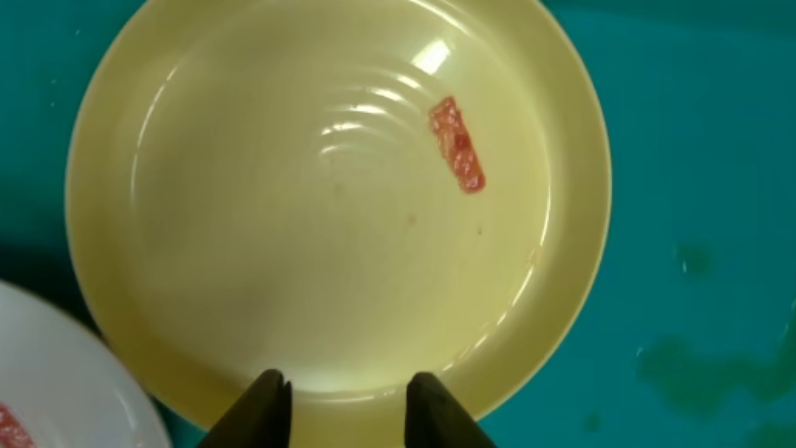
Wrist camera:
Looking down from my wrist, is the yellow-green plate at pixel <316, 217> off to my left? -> Yep
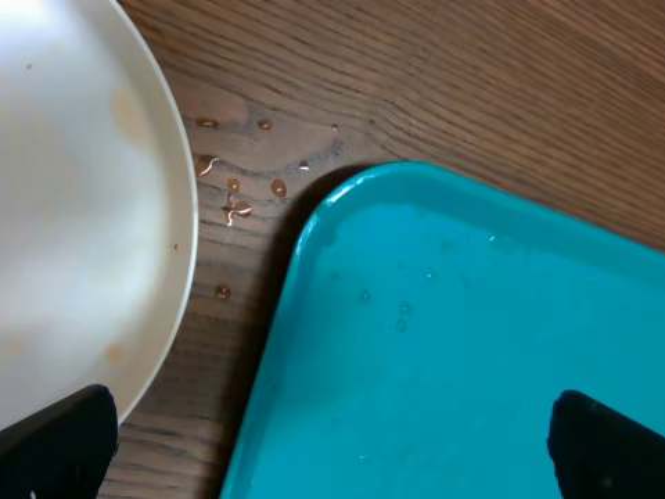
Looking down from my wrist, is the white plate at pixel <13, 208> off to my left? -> Yep
